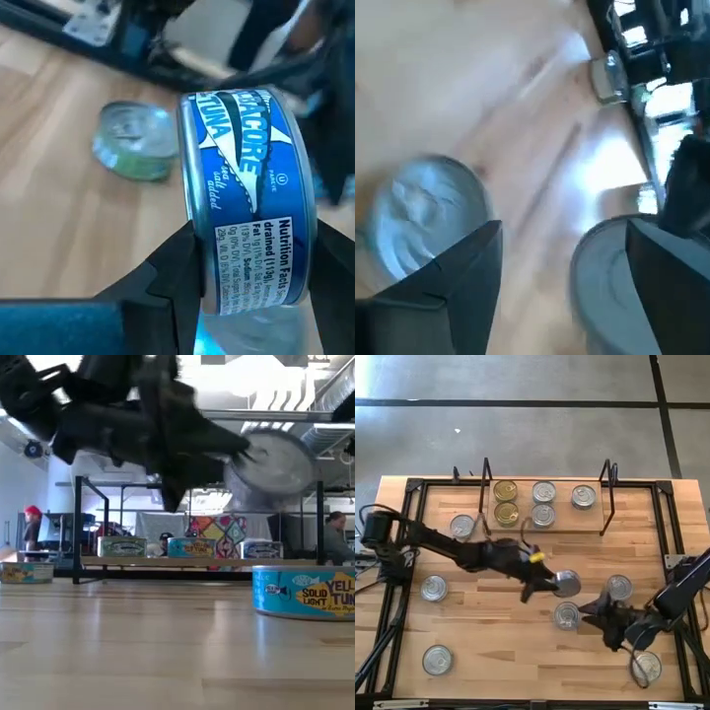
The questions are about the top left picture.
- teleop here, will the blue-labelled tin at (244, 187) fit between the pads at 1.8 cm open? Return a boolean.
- false
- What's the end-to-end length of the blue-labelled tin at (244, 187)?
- approx. 7 cm
